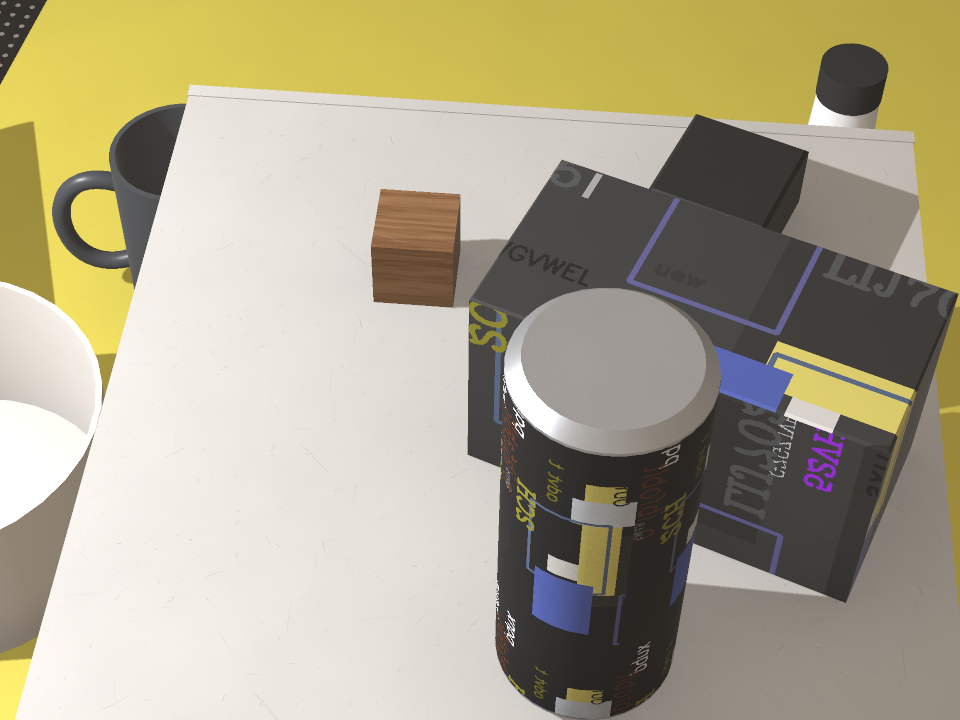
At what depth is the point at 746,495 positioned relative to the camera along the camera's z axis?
1.786 ft

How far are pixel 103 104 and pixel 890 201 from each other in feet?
2.029

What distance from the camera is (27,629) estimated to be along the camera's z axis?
2.918ft

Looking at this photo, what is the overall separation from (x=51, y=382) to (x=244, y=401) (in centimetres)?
38.2

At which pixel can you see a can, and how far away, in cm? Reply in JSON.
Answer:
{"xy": [599, 496], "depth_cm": 44.6}

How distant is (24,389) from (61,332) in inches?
2.96

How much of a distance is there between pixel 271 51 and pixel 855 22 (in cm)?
38.1

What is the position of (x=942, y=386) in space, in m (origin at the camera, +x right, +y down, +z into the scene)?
(0.253, 0.014, 1.007)

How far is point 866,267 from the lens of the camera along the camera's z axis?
1.795 ft

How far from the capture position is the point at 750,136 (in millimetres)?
654

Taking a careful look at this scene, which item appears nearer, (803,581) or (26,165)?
(803,581)

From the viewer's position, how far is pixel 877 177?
2.234ft

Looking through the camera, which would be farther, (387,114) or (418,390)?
(387,114)

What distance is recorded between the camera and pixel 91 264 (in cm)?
102.2

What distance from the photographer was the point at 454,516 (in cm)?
58.0

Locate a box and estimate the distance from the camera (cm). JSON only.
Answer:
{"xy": [781, 347], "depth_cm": 52.7}

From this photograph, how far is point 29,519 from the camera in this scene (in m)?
0.834

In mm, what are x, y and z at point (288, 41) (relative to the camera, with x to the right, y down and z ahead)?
(-123, -205, 1187)

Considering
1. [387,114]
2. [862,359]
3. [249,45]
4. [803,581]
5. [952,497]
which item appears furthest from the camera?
[249,45]
